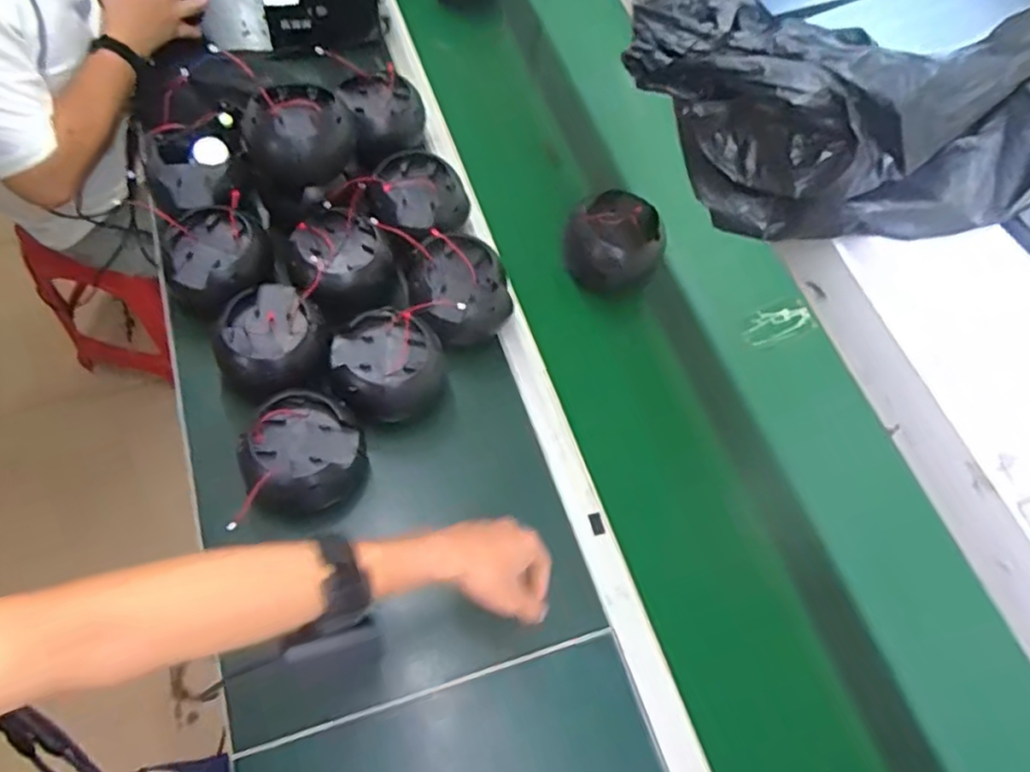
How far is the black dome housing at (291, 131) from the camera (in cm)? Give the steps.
Endpoints: (241, 138), (356, 138)
Real span ~ 14.4 cm
Span in the image = 356 - 241 = 115 px
Focal length ~ 680 px
Depth = focal length * real span / span in the image = 680 * 14.4 / 115 = 85.1 cm
